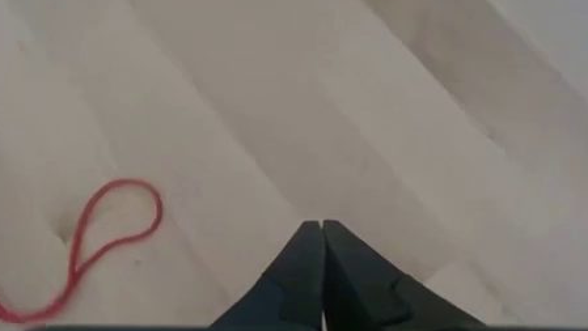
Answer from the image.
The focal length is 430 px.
3D distance between the point at (197, 127) and the point at (195, 257) ... 62 mm
which nearer the point at (195, 257) vs the point at (214, 4) ... The point at (195, 257)
the point at (499, 3) distance from lens ... 220 mm
the point at (183, 166) depth estimate ... 200 mm
Distance (the point at (214, 4), the point at (531, 297)) ... 204 mm
Distance (the point at (499, 3), the point at (265, 255)) ... 171 mm
the point at (265, 255) distance from lens ... 191 mm
